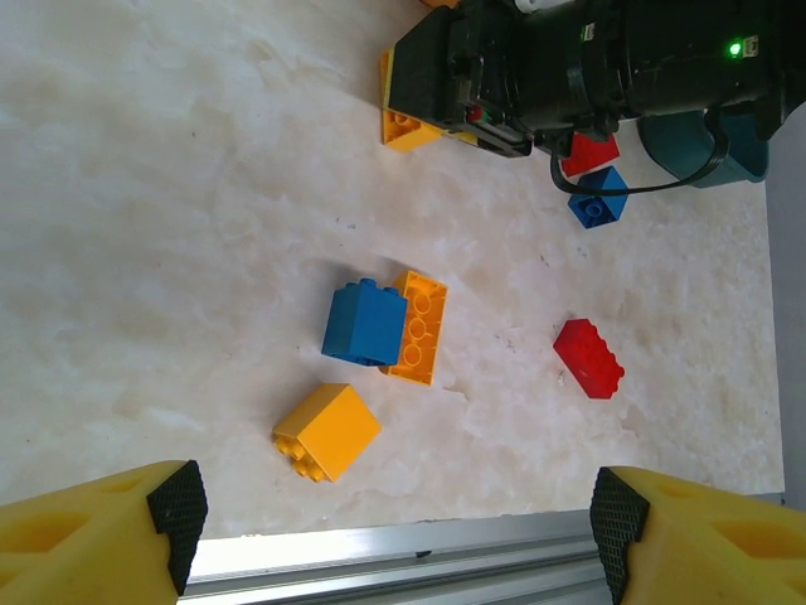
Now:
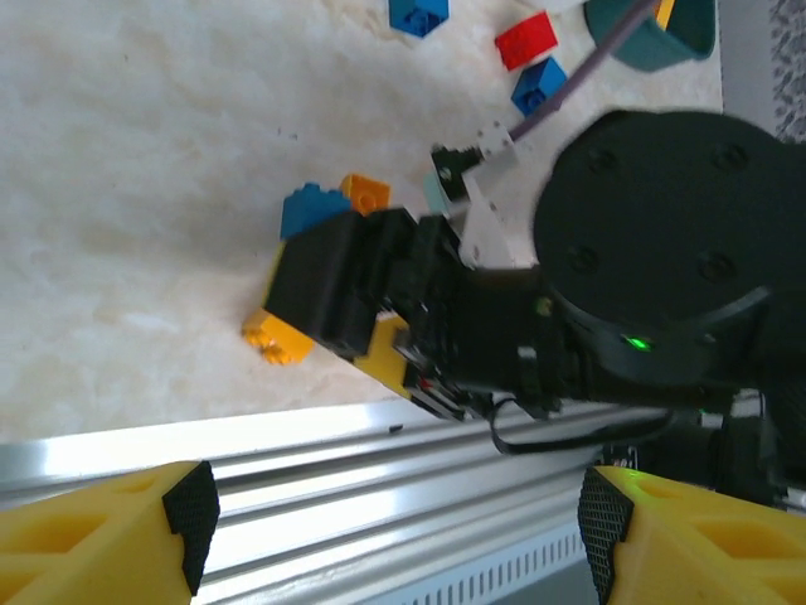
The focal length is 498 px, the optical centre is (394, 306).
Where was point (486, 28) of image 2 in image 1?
hidden
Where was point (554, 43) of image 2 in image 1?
[616, 155]
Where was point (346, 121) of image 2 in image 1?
[406, 214]
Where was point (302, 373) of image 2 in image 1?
[331, 487]
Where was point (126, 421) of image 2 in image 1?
hidden
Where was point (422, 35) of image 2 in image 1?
hidden
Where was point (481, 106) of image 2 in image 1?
[539, 209]
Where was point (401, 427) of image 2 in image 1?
[429, 553]
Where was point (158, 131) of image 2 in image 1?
[214, 211]
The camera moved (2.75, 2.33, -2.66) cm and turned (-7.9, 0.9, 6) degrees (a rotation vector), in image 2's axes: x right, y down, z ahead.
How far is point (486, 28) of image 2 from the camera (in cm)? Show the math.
Match in image 1: hidden, so can't triangulate
Estimated depth ≈ 42.8 cm
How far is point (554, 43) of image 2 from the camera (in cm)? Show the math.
Match in image 1: (616, 155)
Lens distortion: small
Without the rotation = (616, 155) rotated by (7.9, -0.9, -6) degrees = (598, 54)
Shift in x = 598 - 554 = 44 px
Pixels from centre = 598 - 394 = 204 px
Depth = (focal length * move right - pixels from centre * move ahead) / shift = (498 * 2.75 - 204 * (-2.66)) / 44 = (1369.5 - (-542.64)) / 44 = 1912.14 / 44 = 43.5 cm
